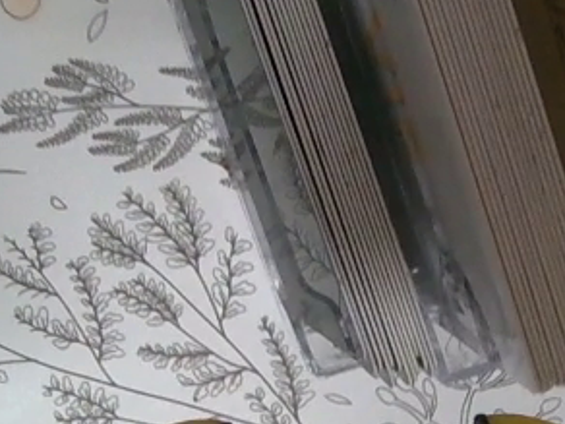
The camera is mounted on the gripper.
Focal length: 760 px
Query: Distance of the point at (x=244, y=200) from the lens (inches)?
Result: 7.3
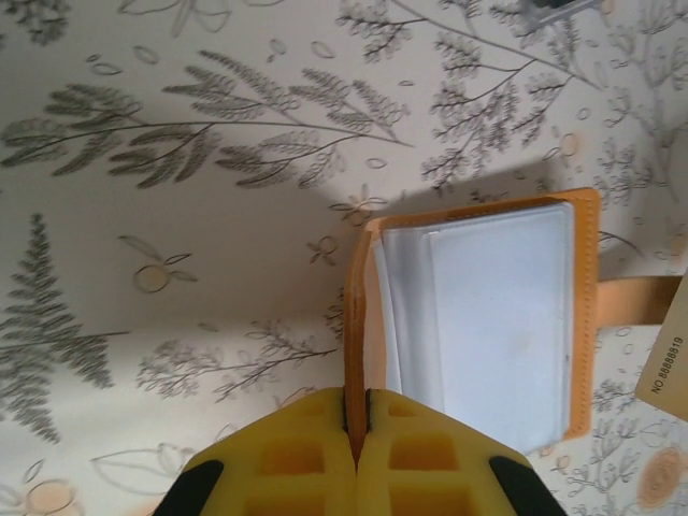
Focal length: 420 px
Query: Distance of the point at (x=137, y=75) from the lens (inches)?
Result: 4.2
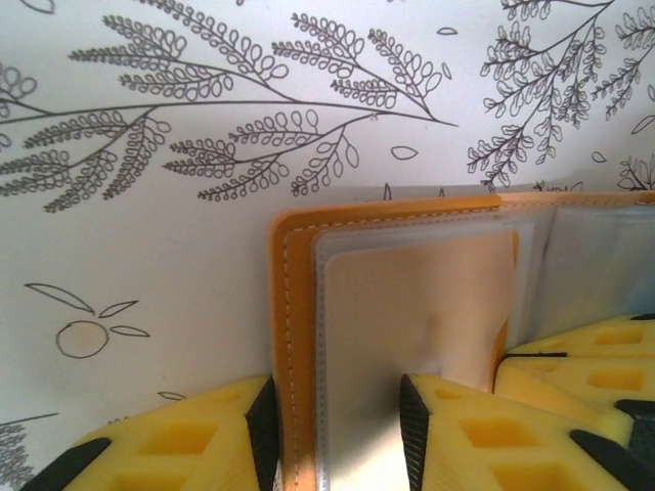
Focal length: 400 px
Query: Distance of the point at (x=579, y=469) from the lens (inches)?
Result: 2.1
